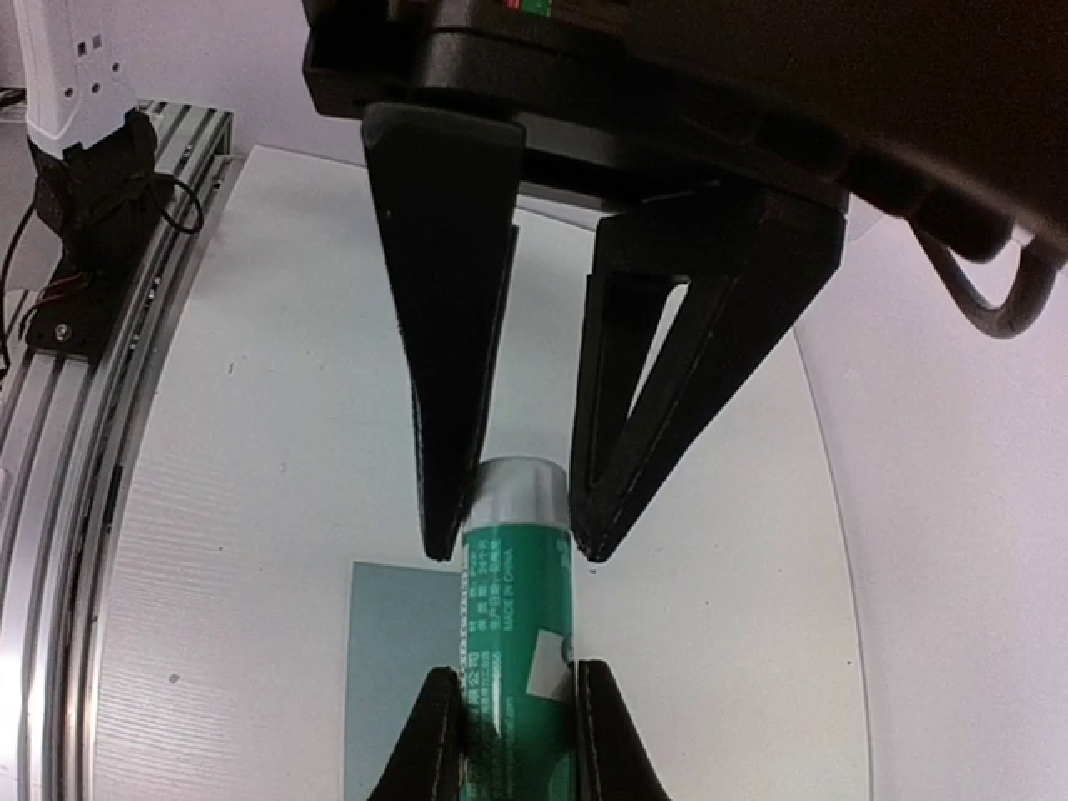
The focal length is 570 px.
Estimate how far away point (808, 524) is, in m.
0.58
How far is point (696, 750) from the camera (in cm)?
40.7
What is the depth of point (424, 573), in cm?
39.6
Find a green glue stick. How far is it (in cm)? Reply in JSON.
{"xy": [518, 680], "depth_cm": 8.2}
